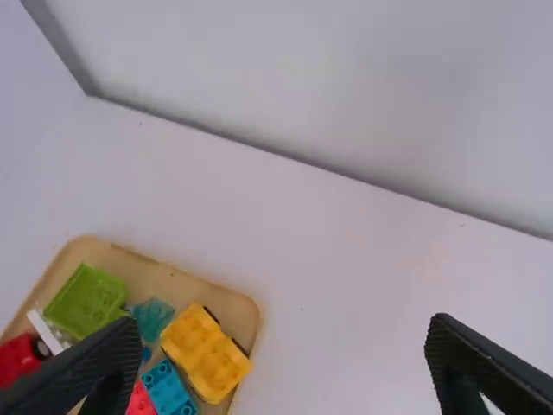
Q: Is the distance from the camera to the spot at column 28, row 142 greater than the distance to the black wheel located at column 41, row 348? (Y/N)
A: Y
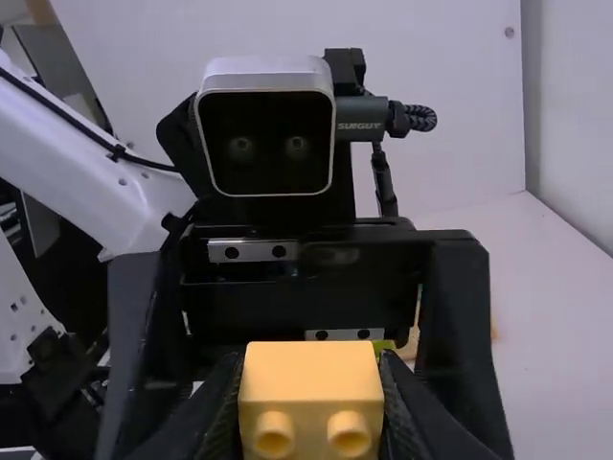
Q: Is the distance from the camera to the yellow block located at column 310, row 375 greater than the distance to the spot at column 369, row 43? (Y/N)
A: N
